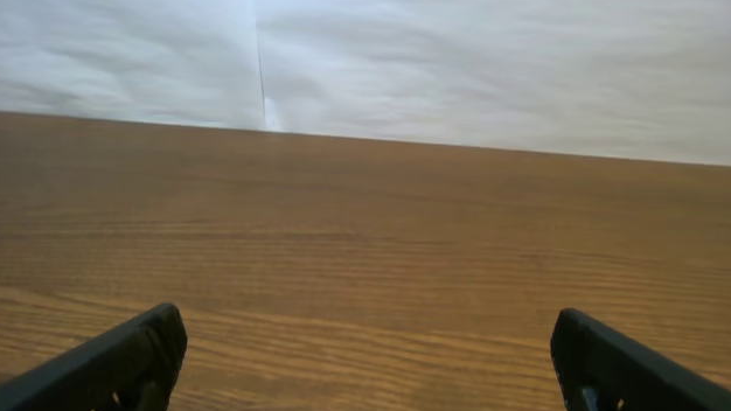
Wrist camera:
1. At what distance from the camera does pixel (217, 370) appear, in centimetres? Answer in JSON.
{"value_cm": 27.0}
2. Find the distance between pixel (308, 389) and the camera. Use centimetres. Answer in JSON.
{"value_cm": 26.1}
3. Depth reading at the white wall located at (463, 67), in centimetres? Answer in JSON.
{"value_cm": 56.1}
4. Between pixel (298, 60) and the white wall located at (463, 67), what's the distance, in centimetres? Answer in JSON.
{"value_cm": 24.6}
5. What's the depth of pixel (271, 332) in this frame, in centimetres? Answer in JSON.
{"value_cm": 30.2}
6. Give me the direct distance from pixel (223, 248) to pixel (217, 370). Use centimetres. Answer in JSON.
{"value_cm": 14.7}
